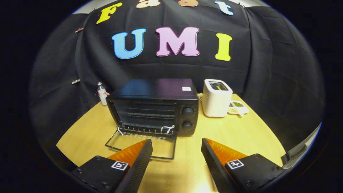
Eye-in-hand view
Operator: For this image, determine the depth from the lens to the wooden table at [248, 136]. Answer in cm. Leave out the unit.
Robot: 32
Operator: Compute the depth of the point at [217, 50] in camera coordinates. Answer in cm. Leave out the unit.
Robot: 74
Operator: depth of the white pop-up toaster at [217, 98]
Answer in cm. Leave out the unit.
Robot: 43
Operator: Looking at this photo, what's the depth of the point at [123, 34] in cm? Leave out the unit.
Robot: 65
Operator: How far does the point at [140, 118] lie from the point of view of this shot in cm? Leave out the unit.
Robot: 44
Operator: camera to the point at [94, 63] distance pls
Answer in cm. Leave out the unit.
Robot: 72
